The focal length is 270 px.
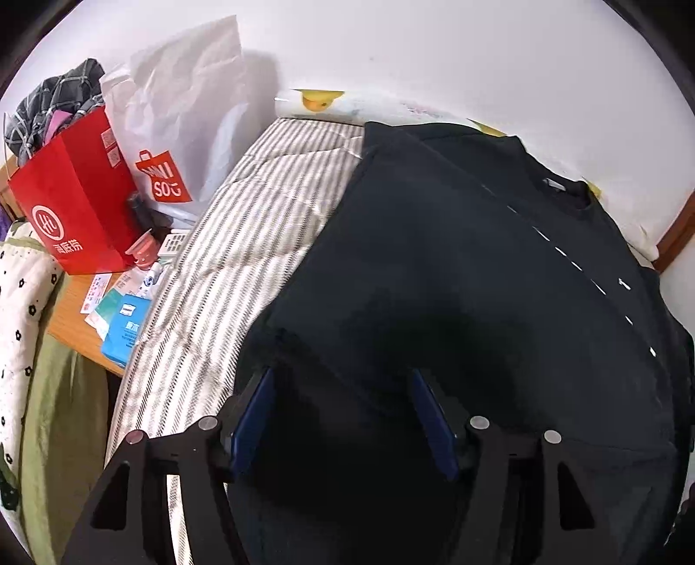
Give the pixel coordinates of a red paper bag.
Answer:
[70,204]

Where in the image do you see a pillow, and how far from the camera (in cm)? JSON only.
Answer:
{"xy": [339, 100], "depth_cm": 26.5}

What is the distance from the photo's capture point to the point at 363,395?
0.115m

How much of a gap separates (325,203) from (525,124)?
34.6cm

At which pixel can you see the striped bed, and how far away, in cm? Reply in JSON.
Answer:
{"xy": [243, 243], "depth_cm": 17.2}

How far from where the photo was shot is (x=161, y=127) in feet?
0.687

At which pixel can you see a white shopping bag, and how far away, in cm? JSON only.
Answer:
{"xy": [182, 126], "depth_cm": 22.6}

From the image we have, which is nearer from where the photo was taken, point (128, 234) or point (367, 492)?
point (367, 492)

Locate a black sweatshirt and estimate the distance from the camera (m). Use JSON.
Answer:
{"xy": [456, 270], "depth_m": 0.153}

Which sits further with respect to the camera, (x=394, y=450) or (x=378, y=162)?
(x=378, y=162)

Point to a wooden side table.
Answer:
(82, 321)

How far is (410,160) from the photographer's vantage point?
199 mm

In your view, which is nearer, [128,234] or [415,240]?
[415,240]

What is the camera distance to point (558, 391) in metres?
0.116

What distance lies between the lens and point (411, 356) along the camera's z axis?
0.125 meters

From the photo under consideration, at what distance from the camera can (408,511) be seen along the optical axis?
88mm

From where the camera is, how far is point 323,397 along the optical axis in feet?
0.374

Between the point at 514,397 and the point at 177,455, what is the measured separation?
0.153 m

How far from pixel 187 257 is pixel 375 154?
16.9 centimetres

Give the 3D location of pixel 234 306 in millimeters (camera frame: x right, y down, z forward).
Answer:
(-65, 3, 147)

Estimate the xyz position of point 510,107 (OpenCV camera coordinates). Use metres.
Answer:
(0.237, -0.278, 0.252)

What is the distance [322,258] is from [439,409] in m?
0.100

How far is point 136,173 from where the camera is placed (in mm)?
274
